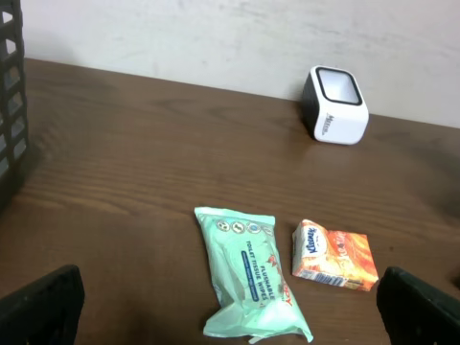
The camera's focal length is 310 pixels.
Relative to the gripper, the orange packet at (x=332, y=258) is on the right.
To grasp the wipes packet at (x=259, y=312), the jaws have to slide right.
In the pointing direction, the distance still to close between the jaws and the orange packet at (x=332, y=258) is 15cm.
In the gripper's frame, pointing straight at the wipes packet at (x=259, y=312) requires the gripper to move down.
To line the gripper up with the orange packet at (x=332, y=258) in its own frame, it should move 9cm to the right and 12cm down.
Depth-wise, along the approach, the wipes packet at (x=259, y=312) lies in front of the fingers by 9cm.
